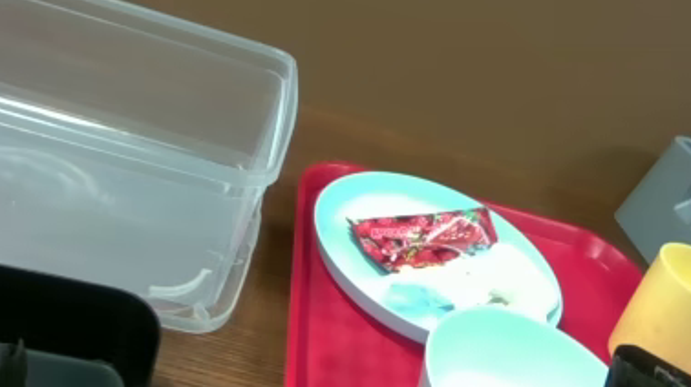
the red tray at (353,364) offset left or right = Right: 1.9cm.
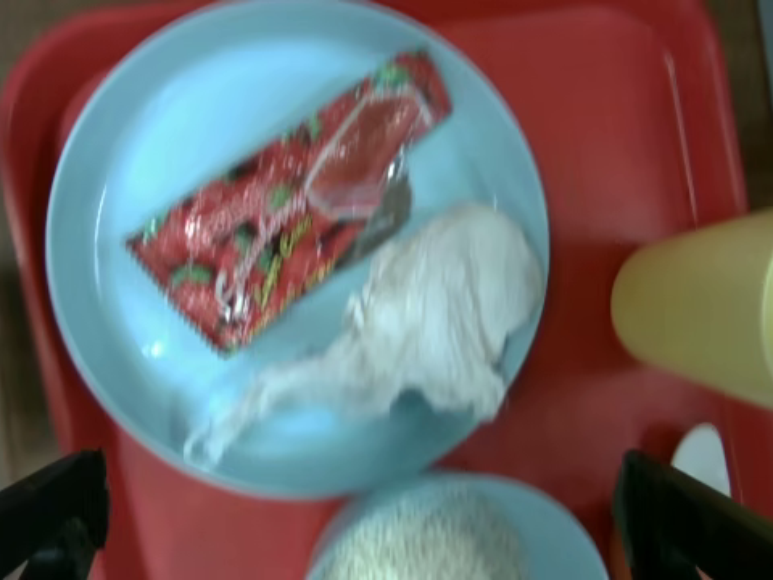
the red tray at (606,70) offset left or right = Right: 11.0cm.
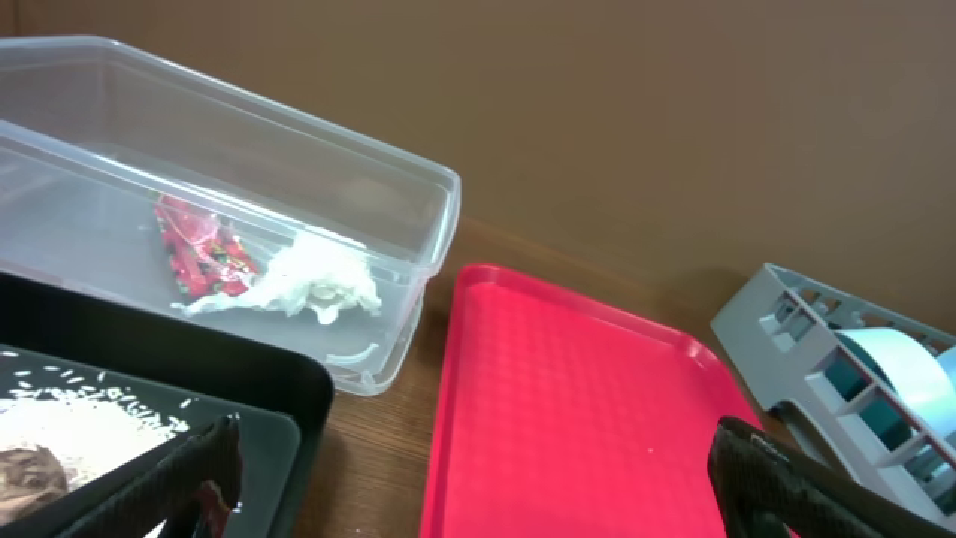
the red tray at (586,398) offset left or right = Right: 8.8cm.
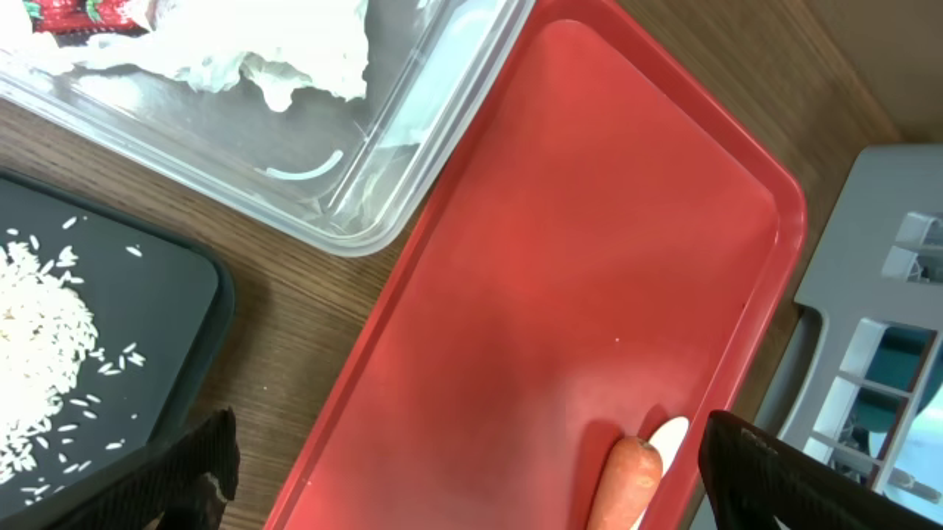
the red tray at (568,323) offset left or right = Right: 6.5cm.
